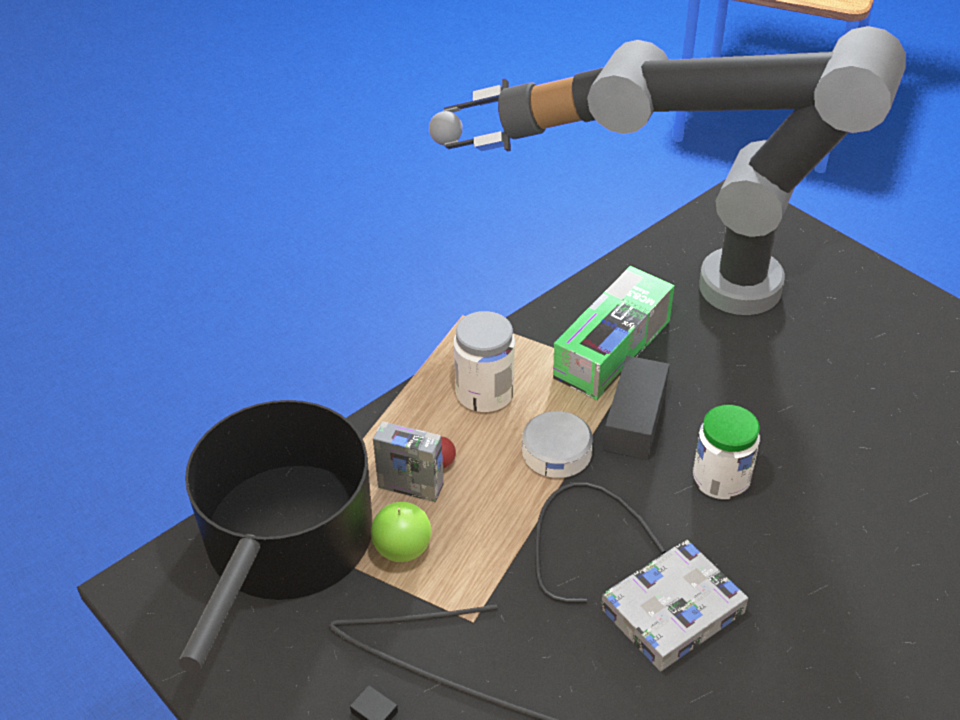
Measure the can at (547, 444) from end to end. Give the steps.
Real span ≈ 8.3 cm
Edge pixels: (522, 444), (591, 444)
Apparent span = 591 - 522 = 69 px
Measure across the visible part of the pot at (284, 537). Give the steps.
Real span ≈ 18.9 cm
Edge pixels: (201, 535), (370, 540)
Apparent span = √((370 - 201)² + (540 - 535)²) = 169 px
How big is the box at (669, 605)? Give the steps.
Real span ≈ 12.7 cm
Edge pixels: (627, 635), (719, 571)
Apparent span = √((719 - 627)² + (635 - 571)²) = 112 px
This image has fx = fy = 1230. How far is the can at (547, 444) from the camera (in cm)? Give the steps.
Distance = focal length × real span / apparent span = 1230 × 8.3 / 69 = 148.0 cm
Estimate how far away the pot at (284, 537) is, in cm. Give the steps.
Distance = focal length × real span / apparent span = 1230 × 18.9 / 169 = 137.6 cm
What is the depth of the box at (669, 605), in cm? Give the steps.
Distance = focal length × real span / apparent span = 1230 × 12.7 / 112 = 139.5 cm
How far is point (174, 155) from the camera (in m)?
3.270
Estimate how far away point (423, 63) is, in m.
3.579
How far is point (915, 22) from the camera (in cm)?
370.8
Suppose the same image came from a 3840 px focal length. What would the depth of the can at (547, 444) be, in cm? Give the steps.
Distance = focal length × real span / apparent span = 3840 × 8.3 / 69 = 461.9 cm
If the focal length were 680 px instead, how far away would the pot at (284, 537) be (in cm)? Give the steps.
Distance = focal length × real span / apparent span = 680 × 18.9 / 169 = 76.0 cm
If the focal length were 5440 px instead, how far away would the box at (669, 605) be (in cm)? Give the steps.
Distance = focal length × real span / apparent span = 5440 × 12.7 / 112 = 616.9 cm
